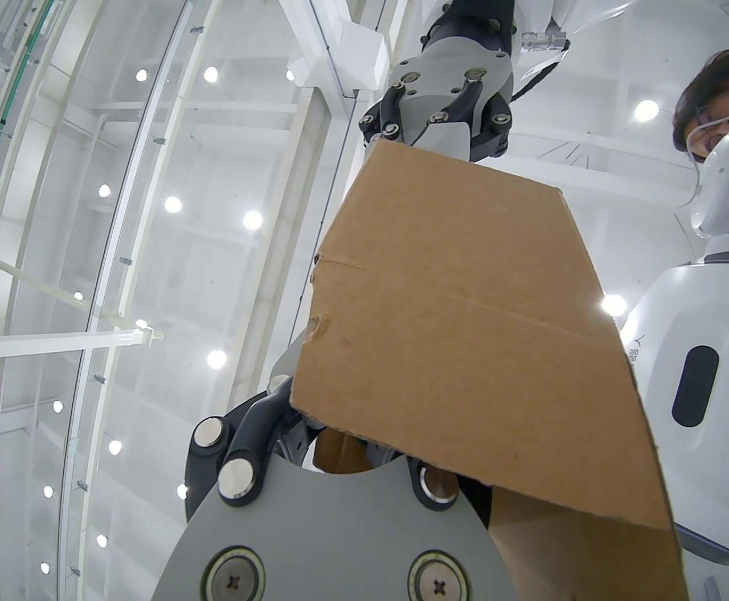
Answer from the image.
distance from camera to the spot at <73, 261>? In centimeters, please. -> 386.8
